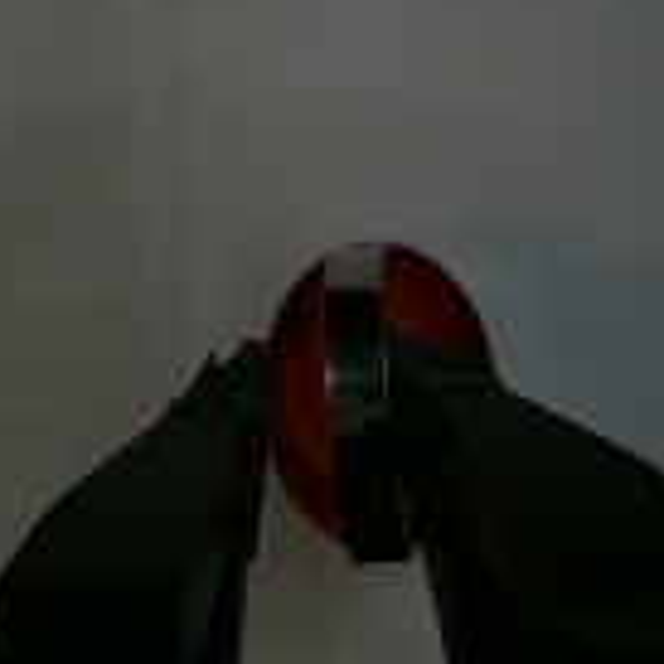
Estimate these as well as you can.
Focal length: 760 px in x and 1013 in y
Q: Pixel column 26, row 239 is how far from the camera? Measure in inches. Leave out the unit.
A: 7.6
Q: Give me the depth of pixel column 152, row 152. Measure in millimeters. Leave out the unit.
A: 192
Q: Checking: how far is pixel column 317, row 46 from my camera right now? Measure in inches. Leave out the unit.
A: 7.5
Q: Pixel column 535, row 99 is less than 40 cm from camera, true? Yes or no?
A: yes
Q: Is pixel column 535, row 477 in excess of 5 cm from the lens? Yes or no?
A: yes
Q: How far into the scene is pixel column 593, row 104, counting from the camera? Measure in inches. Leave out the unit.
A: 7.5
